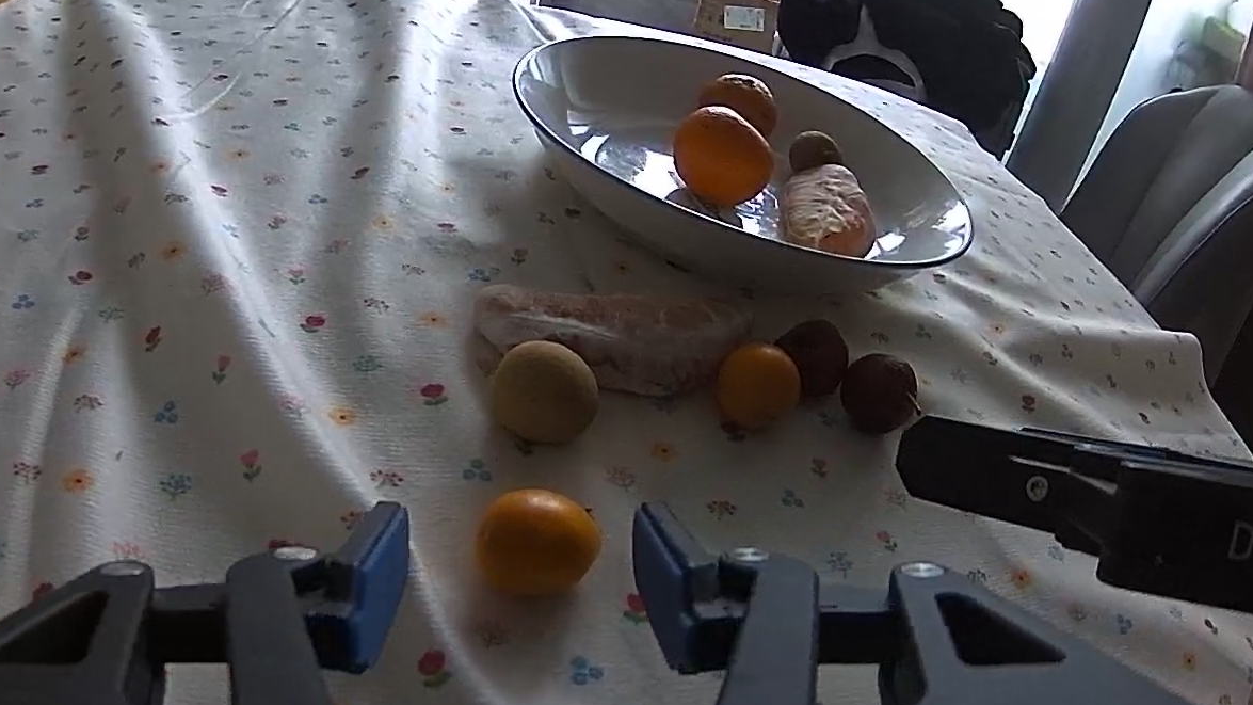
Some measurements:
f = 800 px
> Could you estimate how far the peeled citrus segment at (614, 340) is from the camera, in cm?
around 22.1 cm
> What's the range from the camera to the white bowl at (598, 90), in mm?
around 361 mm
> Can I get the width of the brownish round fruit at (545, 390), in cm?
around 2.8 cm
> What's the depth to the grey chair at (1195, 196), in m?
around 0.827 m
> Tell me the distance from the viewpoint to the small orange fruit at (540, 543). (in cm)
around 16.4 cm
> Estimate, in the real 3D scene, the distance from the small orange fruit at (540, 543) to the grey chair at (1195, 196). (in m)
around 1.199 m
